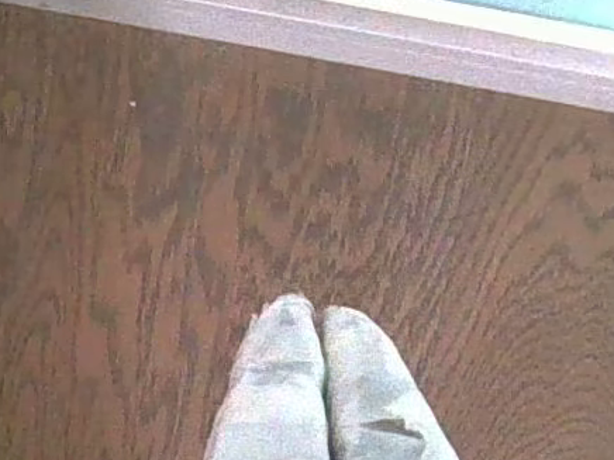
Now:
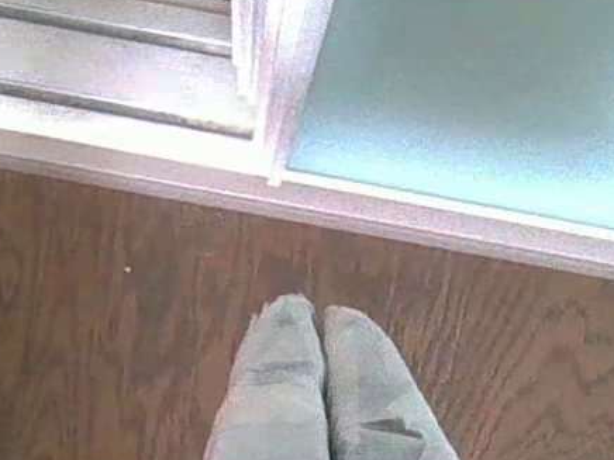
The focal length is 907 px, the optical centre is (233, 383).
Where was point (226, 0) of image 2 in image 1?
out of view
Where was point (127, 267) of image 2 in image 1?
[131, 101]
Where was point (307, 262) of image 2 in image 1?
[312, 94]
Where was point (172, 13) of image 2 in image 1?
out of view
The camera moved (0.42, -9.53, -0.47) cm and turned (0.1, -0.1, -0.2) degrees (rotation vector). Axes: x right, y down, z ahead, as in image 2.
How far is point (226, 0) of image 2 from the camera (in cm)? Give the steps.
Match in image 1: out of view, so can't triangulate
Estimated depth ≈ 46.4 cm
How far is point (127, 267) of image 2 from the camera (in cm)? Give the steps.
Match in image 1: (131, 101)
Lens distortion: small
With the camera's turn undone = (131, 101) rotated by (-0.1, 0.1, 0.2) degrees = (134, 102)
Parallax in y = 102 - 267 = -165 px
Pixels from centre = 102 - 383 = -281 px
Depth = (focal length × move down - pixels from centre × move ahead) / parallax = (907 × (-9.53) - (-281) × (-0.47)) / (-165) = (-8643.71 - 132.07) / (-165) = -8775.78 / (-165) = 53.2 cm
